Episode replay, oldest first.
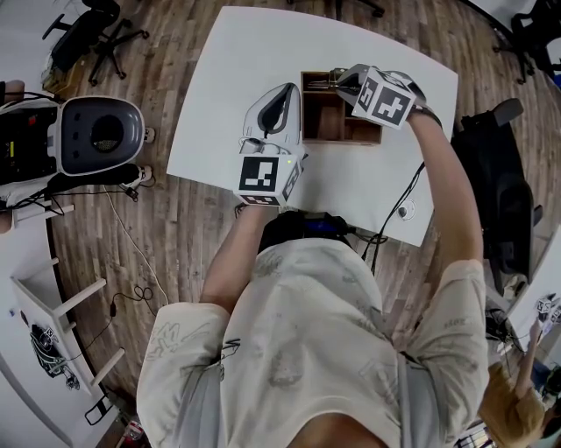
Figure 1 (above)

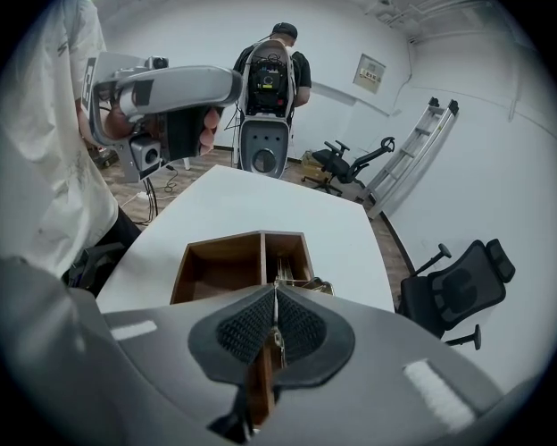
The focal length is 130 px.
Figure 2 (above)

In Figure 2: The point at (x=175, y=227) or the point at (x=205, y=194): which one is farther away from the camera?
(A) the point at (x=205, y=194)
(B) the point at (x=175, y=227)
(A)
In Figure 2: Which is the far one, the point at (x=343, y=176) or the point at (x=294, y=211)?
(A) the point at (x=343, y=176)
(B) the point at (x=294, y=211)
(A)
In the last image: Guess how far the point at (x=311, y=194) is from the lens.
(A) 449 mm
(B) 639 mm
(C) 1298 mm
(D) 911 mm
(B)
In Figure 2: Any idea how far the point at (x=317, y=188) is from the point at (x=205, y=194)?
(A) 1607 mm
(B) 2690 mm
(B)
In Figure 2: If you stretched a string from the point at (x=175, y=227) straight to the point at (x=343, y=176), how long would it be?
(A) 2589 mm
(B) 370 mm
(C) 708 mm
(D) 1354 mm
(A)
